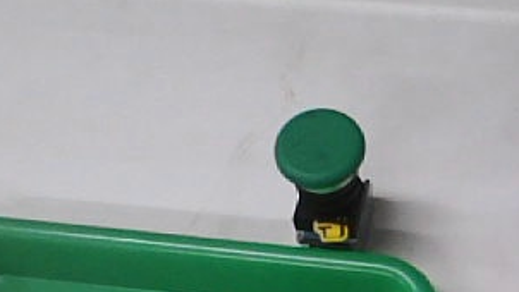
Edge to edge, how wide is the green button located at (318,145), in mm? about 37 millimetres
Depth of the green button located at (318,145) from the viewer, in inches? about 13.8 inches
